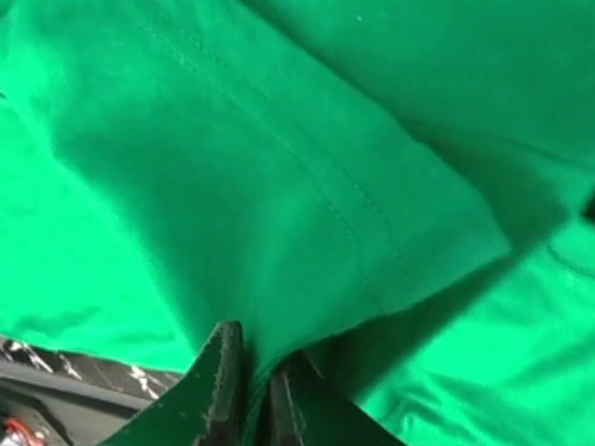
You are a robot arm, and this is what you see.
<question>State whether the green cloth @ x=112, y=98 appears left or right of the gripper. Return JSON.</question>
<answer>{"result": "left"}</answer>
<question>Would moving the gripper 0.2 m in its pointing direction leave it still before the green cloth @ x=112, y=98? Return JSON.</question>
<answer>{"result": false}</answer>
